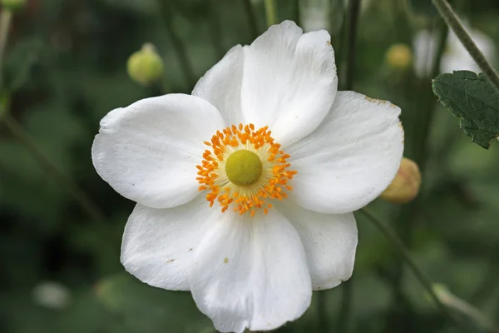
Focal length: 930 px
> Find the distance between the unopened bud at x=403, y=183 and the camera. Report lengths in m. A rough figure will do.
0.22 m
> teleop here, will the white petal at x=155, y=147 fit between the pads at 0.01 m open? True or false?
False
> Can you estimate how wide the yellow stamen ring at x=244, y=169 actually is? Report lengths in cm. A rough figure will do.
2 cm
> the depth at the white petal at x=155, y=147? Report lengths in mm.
221 mm
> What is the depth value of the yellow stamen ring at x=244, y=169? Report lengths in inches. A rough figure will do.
9 in
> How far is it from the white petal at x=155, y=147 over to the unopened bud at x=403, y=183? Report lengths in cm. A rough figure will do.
6 cm
